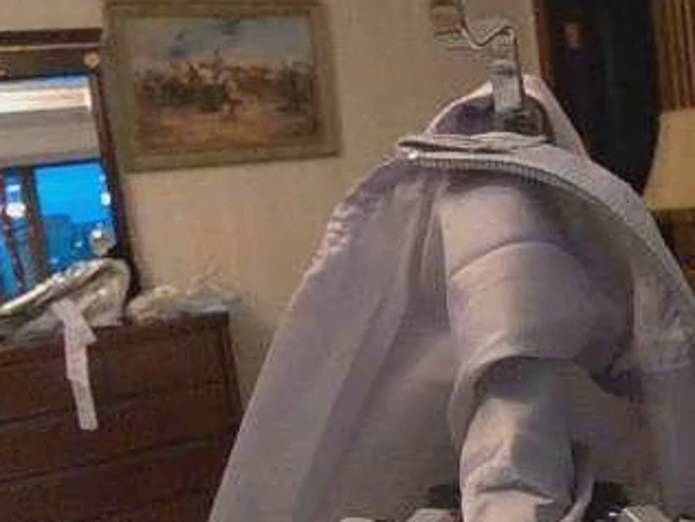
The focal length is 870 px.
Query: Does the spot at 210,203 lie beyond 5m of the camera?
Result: nope
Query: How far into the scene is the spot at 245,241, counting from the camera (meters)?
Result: 3.500m, roughly.
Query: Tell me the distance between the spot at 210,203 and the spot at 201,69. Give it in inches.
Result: That's roughly 20.0in.
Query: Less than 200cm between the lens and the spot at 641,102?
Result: nope
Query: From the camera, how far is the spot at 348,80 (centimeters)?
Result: Roughly 362.1cm from the viewpoint.
